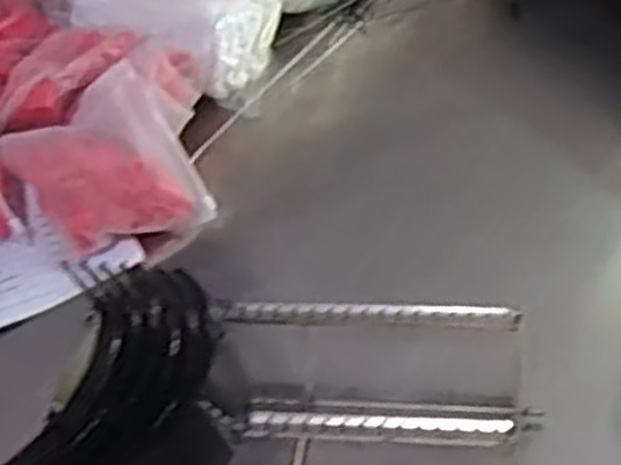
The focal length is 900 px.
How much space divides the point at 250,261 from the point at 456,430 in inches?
11.46

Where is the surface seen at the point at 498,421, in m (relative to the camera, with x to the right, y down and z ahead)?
(0.116, 0.118, 0.547)

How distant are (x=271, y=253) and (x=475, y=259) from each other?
0.172 m

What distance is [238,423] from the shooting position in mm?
587

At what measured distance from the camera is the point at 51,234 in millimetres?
780

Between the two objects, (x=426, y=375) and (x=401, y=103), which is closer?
(x=426, y=375)

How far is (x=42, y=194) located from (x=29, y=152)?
0.035 metres

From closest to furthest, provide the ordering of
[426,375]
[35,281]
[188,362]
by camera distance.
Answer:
[188,362] < [426,375] < [35,281]

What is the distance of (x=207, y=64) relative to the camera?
838 millimetres

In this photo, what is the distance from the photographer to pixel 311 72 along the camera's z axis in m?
0.896

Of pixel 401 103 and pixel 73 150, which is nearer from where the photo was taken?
pixel 73 150

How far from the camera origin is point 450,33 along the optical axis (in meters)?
0.897

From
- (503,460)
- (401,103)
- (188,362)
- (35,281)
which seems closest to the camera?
(188,362)

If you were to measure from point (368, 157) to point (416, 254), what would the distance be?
5.17 inches

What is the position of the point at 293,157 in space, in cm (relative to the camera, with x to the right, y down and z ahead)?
(-1.4, -6.9, 86.0)

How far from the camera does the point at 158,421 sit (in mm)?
521

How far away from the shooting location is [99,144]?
774mm

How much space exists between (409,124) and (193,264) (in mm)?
229

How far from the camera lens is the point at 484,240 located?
75.7 cm

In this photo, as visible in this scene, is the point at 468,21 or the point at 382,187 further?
the point at 468,21

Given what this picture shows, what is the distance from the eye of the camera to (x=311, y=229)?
79.3cm

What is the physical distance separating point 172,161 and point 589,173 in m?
0.357

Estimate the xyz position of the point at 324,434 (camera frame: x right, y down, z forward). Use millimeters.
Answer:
(9, 126, 565)
